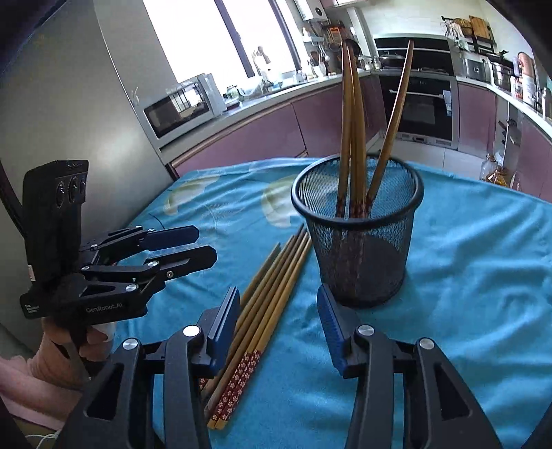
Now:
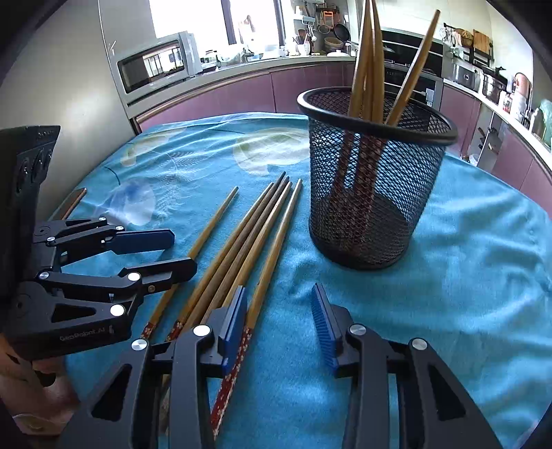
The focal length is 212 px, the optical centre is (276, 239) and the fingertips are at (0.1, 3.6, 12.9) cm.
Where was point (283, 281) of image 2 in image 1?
[297, 318]
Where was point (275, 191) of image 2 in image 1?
[295, 242]
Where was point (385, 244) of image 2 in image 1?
[379, 284]
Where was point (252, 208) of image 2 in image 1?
[276, 259]
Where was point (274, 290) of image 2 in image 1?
[288, 324]
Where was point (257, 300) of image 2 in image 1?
[269, 328]
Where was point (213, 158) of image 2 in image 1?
[244, 210]
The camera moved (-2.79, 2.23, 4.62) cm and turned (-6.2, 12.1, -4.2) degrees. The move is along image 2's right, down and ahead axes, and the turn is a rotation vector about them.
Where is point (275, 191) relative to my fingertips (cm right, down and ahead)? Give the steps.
Match in image 1: (295, 242)
Lens distortion: small
Without the rotation = (295, 242) rotated by (6.2, -12.1, 4.2) degrees = (251, 219)
Shift in y = 219 - 191 = 28 px
Pixels from centre = 219 - 239 = -20 px
Depth = (focal length * move down - pixels from centre * move ahead) / shift = (212 * 2.23 - (-20) * 4.62) / 28 = (472.76 - (-92.4)) / 28 = 565.16 / 28 = 20.2 cm
Right of the camera = (x - centre x) * depth / focal length = (275 - 276) * 20.2 / 212 = -0.1 cm
Down from the camera = (y - centre y) * depth / focal length = (191 - 239) * 20.2 / 212 = -4.6 cm
Offset = (right, down, depth) - fingertips = (-0.1, -4.6, 20.2) - (0.1, 3.6, 12.9) = (-0.2, -8.2, 7.3) cm
Would the fingertips close on that exact spot? no
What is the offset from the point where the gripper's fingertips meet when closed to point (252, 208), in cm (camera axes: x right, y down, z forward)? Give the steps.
Match in image 1: (276, 259)
Lens distortion: small
Without the rotation = (276, 259) rotated by (6.2, -12.1, 4.2) degrees = (230, 234)
Shift in y = 234 - 208 = 26 px
Pixels from centre = 234 - 239 = -5 px
Depth = (focal length * move down - pixels from centre * move ahead) / shift = (212 * 2.23 - (-5) * 4.62) / 26 = (472.76 - (-23.1)) / 26 = 495.86 / 26 = 19.1 cm
Right of the camera = (x - centre x) * depth / focal length = (252 - 276) * 19.1 / 212 = -2.2 cm
Down from the camera = (y - centre y) * depth / focal length = (208 - 239) * 19.1 / 212 = -2.8 cm
Offset = (right, down, depth) - fingertips = (-2.2, -2.8, 19.1) - (0.1, 3.6, 12.9) = (-2.3, -6.4, 6.2) cm
Would the fingertips close on that exact spot? no
